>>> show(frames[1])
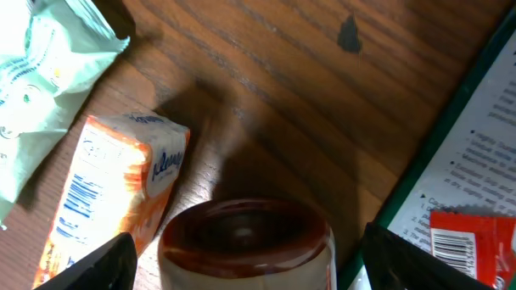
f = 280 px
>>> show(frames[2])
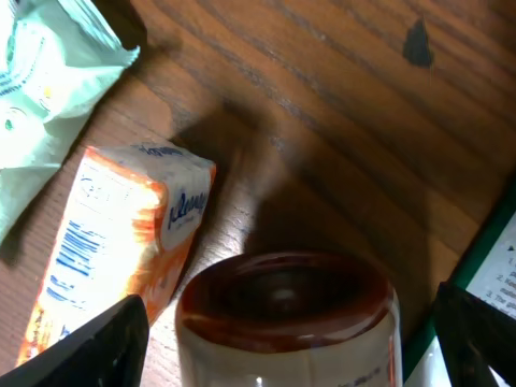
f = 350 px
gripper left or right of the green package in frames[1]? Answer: right
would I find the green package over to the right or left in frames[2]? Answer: left
